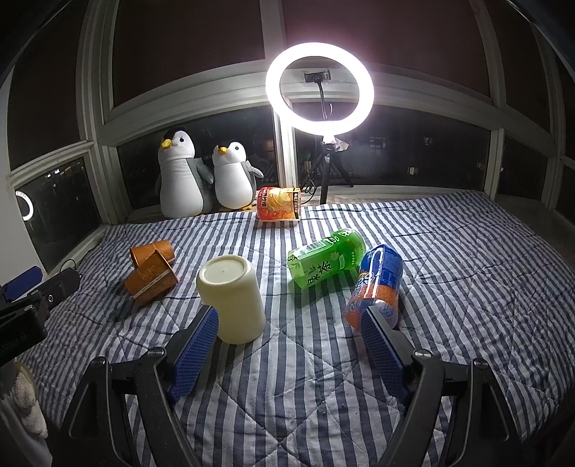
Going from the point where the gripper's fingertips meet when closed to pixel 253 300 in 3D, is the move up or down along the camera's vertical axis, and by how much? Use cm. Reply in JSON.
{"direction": "down", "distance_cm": 2.3}

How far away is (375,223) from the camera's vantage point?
19.70 inches

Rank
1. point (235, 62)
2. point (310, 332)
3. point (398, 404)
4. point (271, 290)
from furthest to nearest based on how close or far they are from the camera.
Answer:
point (235, 62) > point (271, 290) > point (310, 332) > point (398, 404)

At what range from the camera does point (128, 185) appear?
2.365 ft

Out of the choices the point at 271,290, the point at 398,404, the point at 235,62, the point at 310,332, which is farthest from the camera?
the point at 235,62

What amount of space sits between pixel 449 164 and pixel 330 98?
535 millimetres

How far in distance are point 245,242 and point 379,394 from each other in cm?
38.9

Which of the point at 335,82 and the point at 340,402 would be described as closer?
the point at 340,402

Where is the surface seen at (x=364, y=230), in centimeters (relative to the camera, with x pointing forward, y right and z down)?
(47.8, 17.0, -4.1)

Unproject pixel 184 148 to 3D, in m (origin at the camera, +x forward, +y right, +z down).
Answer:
(0.550, -0.304, -0.292)

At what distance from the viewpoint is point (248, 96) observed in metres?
0.52

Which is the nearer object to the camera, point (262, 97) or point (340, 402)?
point (340, 402)

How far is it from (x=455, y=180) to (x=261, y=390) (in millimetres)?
959

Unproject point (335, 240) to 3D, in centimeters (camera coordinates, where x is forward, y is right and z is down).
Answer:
(34.2, 7.3, -1.3)

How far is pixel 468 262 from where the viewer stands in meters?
0.34

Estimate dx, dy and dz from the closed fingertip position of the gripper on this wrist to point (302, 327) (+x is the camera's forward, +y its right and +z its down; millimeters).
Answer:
(152, 17, 68)

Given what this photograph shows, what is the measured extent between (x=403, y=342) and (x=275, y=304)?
9.93 inches

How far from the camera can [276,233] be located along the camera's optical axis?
50.1cm

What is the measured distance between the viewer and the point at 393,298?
23.7 cm

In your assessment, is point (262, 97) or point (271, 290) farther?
point (262, 97)

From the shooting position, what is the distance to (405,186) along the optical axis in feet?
2.33

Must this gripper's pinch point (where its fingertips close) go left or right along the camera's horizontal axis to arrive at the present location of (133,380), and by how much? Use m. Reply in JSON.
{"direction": "left", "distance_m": 0.059}

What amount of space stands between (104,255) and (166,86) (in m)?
0.56

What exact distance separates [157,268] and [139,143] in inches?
24.86

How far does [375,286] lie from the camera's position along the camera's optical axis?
24.8 cm

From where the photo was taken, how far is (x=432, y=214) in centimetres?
51.0

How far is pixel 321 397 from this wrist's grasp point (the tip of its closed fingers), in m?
0.14
